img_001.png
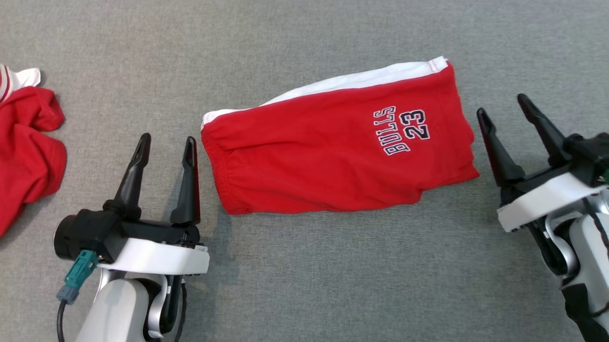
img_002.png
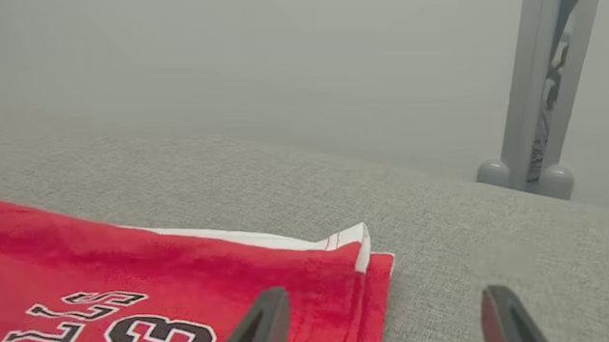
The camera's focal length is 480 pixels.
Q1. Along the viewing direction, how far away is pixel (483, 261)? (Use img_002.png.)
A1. 20.8 cm

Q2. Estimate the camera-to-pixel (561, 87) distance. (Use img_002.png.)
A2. 50.2 cm

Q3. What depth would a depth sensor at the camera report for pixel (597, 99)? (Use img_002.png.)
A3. 48.9 cm

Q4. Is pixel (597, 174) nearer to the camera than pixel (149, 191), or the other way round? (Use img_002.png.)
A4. pixel (149, 191)

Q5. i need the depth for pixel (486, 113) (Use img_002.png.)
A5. 54.9 cm

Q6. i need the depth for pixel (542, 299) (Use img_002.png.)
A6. 18.1 cm

